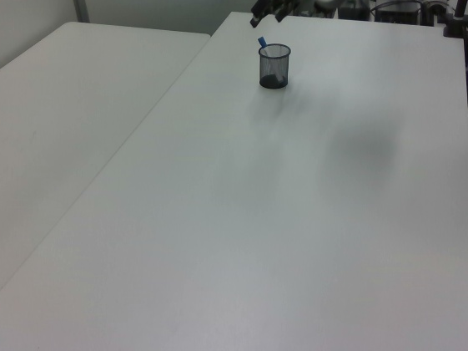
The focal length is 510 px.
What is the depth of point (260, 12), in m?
1.247
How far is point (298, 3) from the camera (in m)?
1.311
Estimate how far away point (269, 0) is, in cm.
121.9
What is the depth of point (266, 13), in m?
1.269
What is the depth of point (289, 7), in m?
1.295
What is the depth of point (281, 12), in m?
1.344
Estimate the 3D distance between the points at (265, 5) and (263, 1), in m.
0.013
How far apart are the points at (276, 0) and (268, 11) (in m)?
0.037
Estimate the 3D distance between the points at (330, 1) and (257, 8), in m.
0.262
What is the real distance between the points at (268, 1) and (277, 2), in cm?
3.4
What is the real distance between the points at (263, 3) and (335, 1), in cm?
23.0
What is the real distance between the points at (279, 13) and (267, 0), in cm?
13.9
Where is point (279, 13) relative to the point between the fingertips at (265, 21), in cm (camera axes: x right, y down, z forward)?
3.9, -2.3, 1.2
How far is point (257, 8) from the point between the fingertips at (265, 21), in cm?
7.3
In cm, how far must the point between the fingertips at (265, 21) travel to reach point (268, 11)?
7.6
